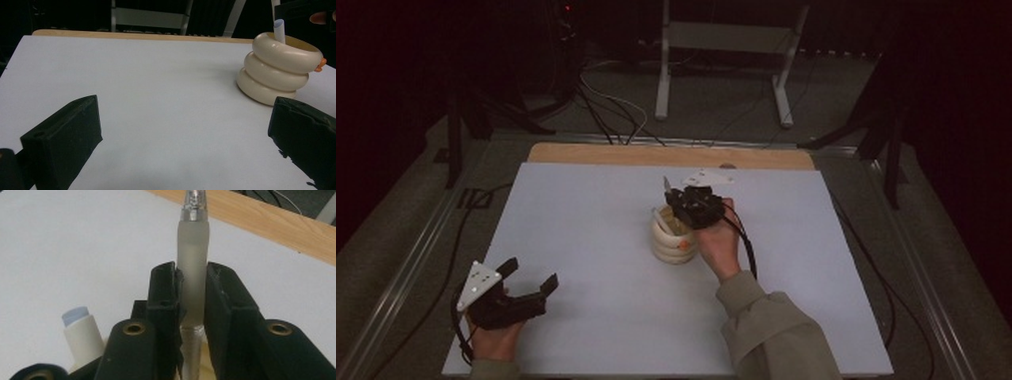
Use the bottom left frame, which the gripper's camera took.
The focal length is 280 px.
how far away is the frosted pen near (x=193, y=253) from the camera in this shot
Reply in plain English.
Close to 8.1cm.

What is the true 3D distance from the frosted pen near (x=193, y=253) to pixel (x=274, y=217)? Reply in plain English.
~33.3cm

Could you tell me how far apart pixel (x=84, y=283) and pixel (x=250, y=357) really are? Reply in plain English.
About 23.2cm, straight-line.

